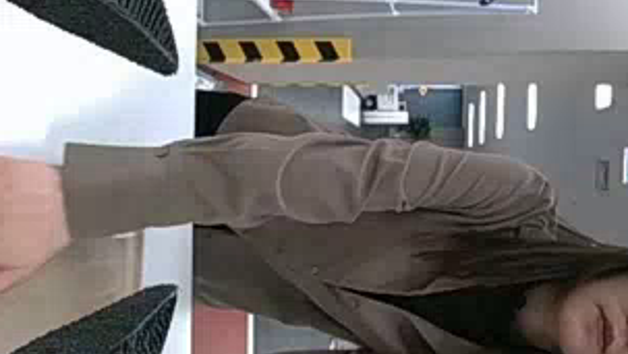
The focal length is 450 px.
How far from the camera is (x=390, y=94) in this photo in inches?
355.61

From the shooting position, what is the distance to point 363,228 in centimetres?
59.9

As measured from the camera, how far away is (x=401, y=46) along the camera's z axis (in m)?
2.027

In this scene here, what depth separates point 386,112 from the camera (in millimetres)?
9080

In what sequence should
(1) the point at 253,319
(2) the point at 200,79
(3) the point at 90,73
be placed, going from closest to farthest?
(3) the point at 90,73 < (2) the point at 200,79 < (1) the point at 253,319

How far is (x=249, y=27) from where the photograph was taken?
7.085 ft

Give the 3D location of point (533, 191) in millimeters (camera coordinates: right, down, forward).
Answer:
(258, 17, 506)

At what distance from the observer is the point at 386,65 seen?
2.220 meters

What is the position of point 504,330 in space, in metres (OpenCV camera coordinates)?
(0.258, 0.208, 0.583)

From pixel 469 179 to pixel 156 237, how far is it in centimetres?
38.4

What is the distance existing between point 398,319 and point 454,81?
7.358 ft

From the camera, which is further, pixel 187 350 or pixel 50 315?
pixel 187 350

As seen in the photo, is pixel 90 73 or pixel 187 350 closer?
pixel 90 73

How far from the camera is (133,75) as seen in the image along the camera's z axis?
522 millimetres

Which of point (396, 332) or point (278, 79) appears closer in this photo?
point (396, 332)

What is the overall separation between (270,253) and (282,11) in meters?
1.600

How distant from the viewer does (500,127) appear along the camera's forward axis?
8.030 m

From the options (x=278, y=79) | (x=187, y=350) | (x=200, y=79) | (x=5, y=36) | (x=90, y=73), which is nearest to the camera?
(x=5, y=36)

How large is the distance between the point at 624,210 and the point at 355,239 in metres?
3.425

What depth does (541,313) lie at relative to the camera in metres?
0.533

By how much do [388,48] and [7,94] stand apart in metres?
1.846

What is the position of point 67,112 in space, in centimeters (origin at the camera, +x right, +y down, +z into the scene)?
(-22.6, -5.9, 43.3)

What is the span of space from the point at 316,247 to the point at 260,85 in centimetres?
279.3
